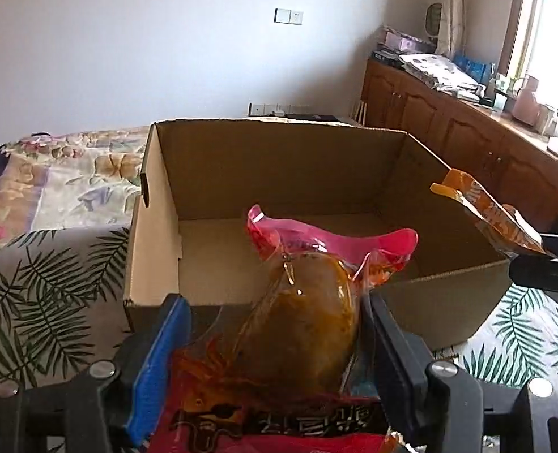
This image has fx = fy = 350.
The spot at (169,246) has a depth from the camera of 1.0 feet.
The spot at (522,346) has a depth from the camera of 1.0 feet.
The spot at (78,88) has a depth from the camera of 5.3 feet.
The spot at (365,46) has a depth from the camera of 6.5 feet.
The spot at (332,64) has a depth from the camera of 6.6 feet.
